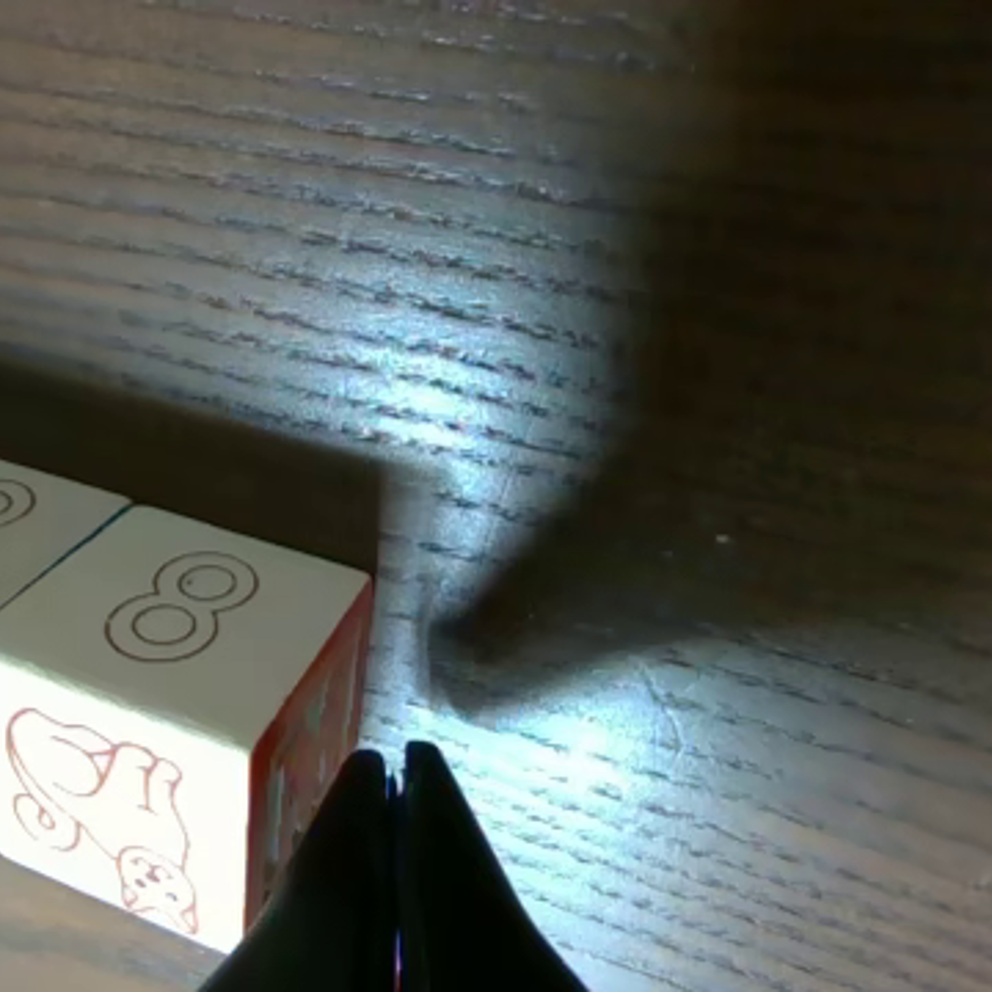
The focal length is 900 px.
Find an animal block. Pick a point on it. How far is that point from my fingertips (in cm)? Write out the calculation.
Where the fingertips would meet: at (375, 821), depth ~ 9.5 cm
Animal block: at (155, 720), depth ~ 7.8 cm
Forward = object depth - fingertip depth = 7.8 - 9.5 = -1.7 cm
Right of the fingertips ~ -1.9 cm
Down from the fingertips ~ -1.5 cm
Straight-line distance = sqrt(forward**2 + right**2 + down**2) = sqrt((-1.7)**2 + (-1.9)**2 + (-1.5)**2) = 3.0 cm
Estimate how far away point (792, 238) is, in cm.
6.9
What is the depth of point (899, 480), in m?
0.07
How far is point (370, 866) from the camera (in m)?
0.07
